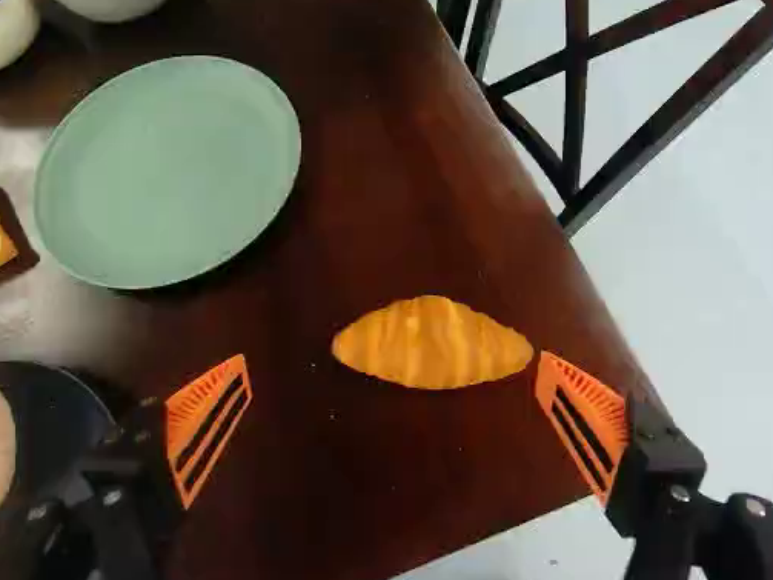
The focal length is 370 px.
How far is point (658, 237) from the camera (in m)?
1.11
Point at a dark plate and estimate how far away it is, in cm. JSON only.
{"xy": [94, 419], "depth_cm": 27.2}
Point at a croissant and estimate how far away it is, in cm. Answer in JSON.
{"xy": [432, 345], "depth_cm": 24.4}
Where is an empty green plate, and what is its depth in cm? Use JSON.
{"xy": [168, 170], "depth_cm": 34.5}
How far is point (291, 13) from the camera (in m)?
0.42
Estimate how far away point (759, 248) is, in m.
1.09
